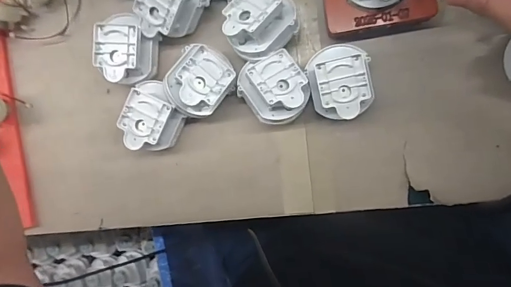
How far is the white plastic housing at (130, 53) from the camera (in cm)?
40.4
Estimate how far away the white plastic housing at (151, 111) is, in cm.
40.7
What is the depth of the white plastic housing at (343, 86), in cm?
37.8
